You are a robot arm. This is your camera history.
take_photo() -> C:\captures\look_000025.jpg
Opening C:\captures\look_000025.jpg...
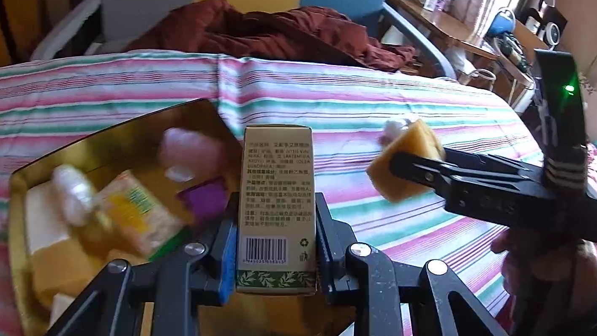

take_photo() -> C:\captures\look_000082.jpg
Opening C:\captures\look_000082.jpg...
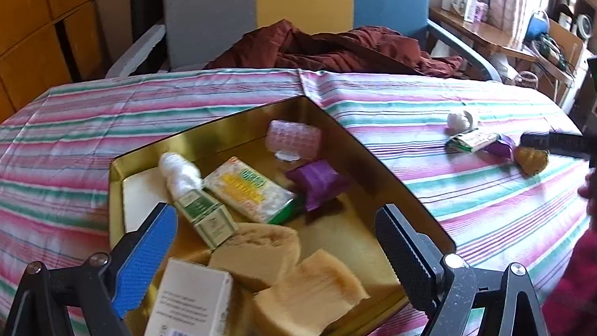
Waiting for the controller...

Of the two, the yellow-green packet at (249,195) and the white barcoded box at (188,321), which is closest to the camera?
the white barcoded box
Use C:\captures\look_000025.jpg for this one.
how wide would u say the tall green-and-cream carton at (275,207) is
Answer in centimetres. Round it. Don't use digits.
three centimetres
